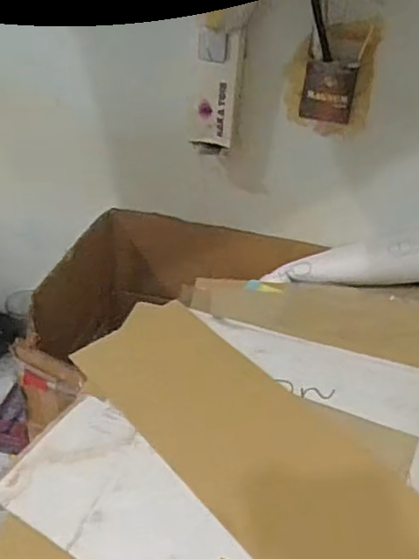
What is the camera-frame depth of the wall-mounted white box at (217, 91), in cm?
67.7
